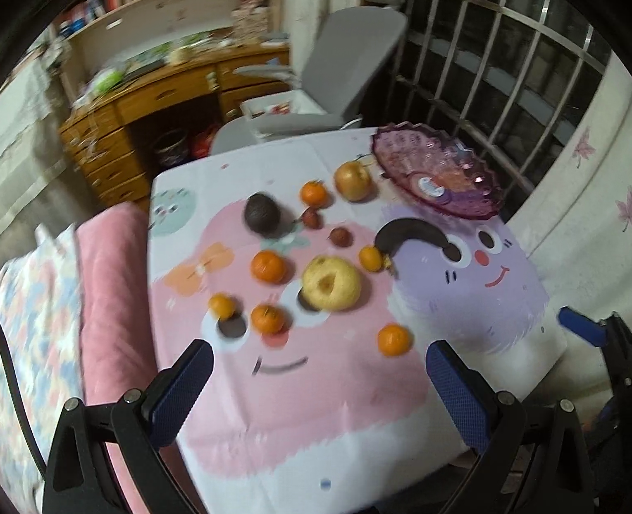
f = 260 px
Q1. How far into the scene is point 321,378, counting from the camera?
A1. Roughly 282mm

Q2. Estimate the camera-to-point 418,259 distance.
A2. Roughly 377mm

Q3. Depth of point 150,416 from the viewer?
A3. Roughly 57mm

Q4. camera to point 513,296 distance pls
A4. Roughly 348mm

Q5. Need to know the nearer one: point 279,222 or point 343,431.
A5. Point 343,431

